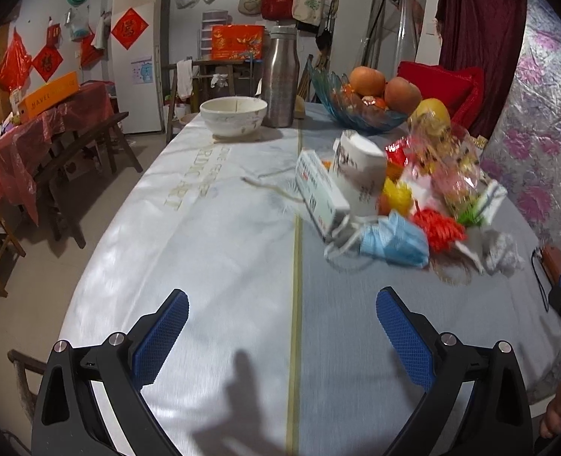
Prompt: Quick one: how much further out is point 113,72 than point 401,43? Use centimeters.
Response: ~50.5 centimetres

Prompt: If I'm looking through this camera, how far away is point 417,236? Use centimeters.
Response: ~19.9 centimetres

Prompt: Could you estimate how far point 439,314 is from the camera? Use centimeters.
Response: ~16.8 centimetres

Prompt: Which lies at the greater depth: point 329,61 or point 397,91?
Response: point 329,61

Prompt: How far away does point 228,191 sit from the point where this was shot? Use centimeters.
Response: ~26.6 centimetres

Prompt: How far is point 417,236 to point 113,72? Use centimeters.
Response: ~276.6 centimetres

